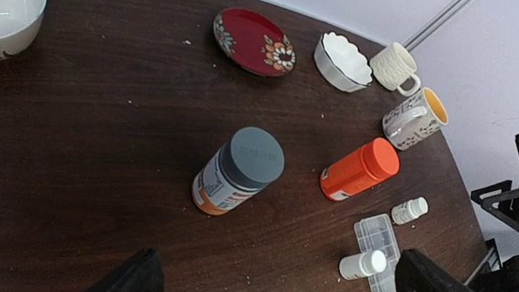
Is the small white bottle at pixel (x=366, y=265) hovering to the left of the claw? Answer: no
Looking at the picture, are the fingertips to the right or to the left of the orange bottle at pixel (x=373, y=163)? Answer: left
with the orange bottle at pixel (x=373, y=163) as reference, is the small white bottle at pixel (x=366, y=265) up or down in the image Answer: down
